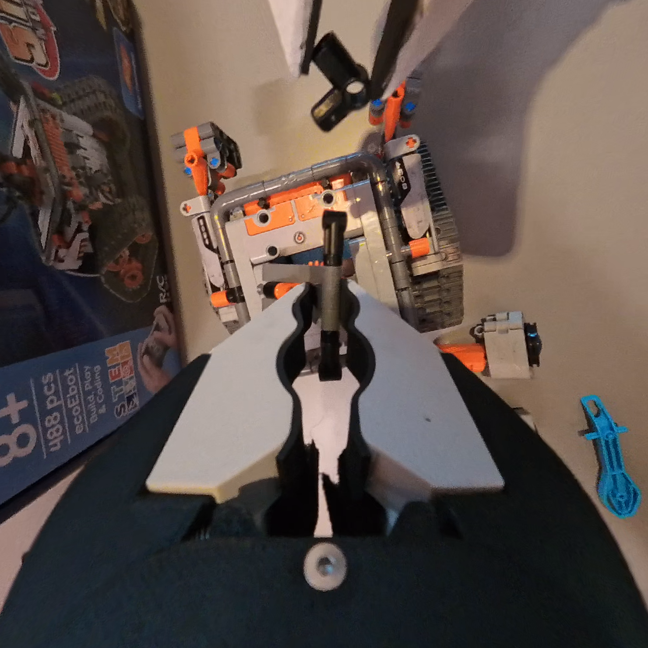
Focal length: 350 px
Operator: In terms of distance to the camera, which is greater: pixel (319, 369) or pixel (547, 206)?
Robot: pixel (547, 206)
Operator: How far is the grey sleeve at pixel (330, 288) from where the picture was taken? Answer in centimetres.
Robot: 13.0
Operator: distance pixel (319, 369) and the grey sleeve at pixel (330, 288)
Answer in centimetres.
Robot: 3.2
Operator: Seen from the camera, which is farther off, pixel (569, 432) or pixel (58, 254)?
Robot: pixel (569, 432)
Operator: Compare the depth of pixel (117, 265) and pixel (333, 96); which is closer to the camera?
Robot: pixel (333, 96)
